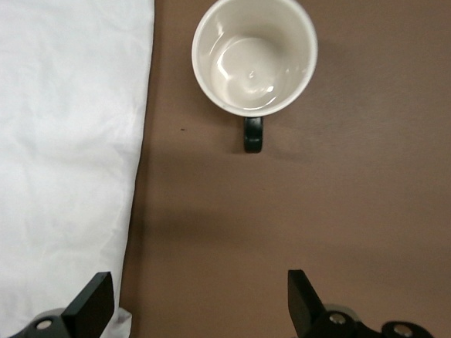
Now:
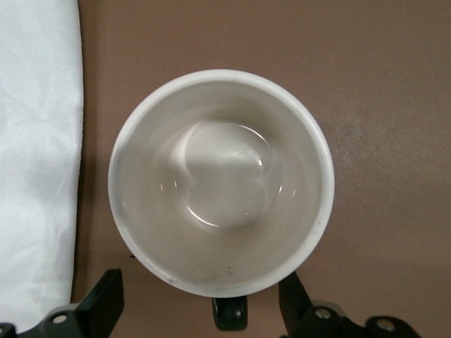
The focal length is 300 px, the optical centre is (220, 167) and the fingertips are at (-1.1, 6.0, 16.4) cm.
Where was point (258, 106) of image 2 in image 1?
[275, 18]
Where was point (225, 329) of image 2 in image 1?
[249, 150]
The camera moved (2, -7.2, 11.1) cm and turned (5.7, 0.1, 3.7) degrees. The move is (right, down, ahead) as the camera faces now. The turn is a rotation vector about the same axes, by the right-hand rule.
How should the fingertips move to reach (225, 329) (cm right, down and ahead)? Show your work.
In image 1: (249, 150)
Lens distortion: small
Without the rotation = (249, 150) rotated by (-5.7, -0.1, -3.7) degrees = (248, 178)
Shift in y = 178 - 329 = -151 px
Pixels from centre = 178 - 167 = 11 px
Depth = (focal length * move down - pixels from centre * move ahead) / shift = (300 * (-7.2) - 11 * 11.1) / (-151) = (-2160 - 122.1) / (-151) = -2282.1 / (-151) = 15.1 cm
Right of the camera = (x - centre x) * depth / focal length = (225 - 220) * 15.1 / 300 = 0.3 cm
Down from the camera = (y - centre y) * depth / focal length = (329 - 167) * 15.1 / 300 = 8.2 cm
Offset = (right, down, depth) - fingertips = (0.3, 8.2, 15.1) - (-1.1, 6.0, 16.4) = (1.4, 2.2, -1.3) cm
If I closed now, would that point be between the fingertips? no
